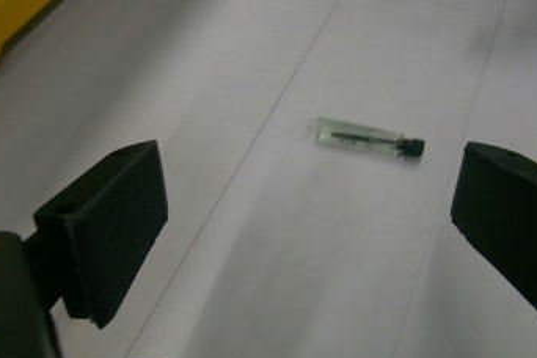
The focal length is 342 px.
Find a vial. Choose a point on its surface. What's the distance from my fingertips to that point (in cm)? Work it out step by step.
Where the fingertips would meet: pixel (302, 173), depth ≈ 10.8 cm
Vial: pixel (369, 138), depth ≈ 17.1 cm
Forward = object depth - fingertip depth = 17.1 - 10.8 = 6.3 cm
Right of the fingertips ≈ 3.7 cm
Down from the fingertips ≈ -2.0 cm
Straight-line distance = sqrt(forward^2 + right^2 + down^2) = sqrt(6.3^2 + 3.7^2 + (-2.0)^2) = 7.6 cm
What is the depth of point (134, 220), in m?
0.08
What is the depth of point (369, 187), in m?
0.16
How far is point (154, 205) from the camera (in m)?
0.09
